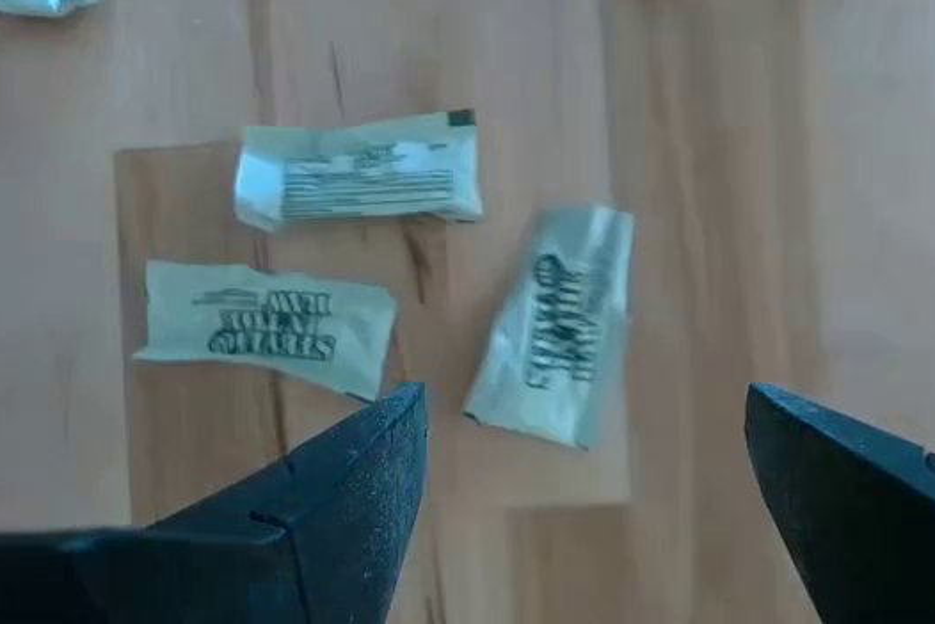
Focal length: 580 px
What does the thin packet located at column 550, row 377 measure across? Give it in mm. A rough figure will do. Roughly 32 mm.
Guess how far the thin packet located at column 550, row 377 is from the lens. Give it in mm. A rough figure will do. Roughly 148 mm.
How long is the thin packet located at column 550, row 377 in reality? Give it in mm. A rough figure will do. Roughly 61 mm.
